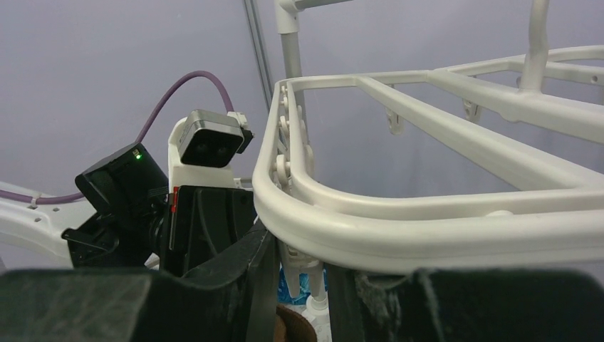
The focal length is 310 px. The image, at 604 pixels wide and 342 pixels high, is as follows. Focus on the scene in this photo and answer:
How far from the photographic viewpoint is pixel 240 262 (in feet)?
0.262

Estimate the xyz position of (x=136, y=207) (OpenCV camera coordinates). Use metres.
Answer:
(-0.164, 0.032, 0.299)

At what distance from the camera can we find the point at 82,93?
721 mm

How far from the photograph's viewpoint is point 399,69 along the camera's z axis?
0.658m

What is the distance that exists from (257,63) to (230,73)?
9.9cm

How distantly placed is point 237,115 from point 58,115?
0.674 metres

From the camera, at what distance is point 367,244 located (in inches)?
3.05

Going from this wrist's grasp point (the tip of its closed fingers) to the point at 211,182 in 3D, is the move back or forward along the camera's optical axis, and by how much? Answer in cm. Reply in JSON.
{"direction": "forward", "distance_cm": 11.1}

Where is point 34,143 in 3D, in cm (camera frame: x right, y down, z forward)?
(-61.4, -7.1, 69.2)

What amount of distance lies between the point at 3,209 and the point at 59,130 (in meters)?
0.489

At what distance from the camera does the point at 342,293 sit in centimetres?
8.0

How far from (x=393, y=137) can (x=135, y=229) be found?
23.31 inches

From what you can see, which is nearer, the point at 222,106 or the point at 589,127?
the point at 589,127

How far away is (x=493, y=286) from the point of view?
33 millimetres

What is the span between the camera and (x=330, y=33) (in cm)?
75.2

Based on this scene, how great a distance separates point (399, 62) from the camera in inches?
25.71

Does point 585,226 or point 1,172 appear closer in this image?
point 585,226

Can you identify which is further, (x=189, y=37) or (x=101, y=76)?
(x=189, y=37)

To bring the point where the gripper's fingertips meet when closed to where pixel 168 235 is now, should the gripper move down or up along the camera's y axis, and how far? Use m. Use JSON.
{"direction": "down", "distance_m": 0.029}

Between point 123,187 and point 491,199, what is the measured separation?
303 mm

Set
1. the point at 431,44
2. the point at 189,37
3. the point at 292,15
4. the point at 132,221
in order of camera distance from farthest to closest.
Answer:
the point at 189,37 → the point at 431,44 → the point at 292,15 → the point at 132,221

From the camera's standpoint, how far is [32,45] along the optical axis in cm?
64.7

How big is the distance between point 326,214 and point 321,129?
84.6 centimetres

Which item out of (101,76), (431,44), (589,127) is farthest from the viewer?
(101,76)

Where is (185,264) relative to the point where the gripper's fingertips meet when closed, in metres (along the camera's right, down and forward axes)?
(-0.091, 0.051, 0.088)

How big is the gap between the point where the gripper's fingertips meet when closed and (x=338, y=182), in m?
0.818

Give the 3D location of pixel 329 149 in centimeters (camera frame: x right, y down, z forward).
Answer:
(7.3, -7.6, 92.7)
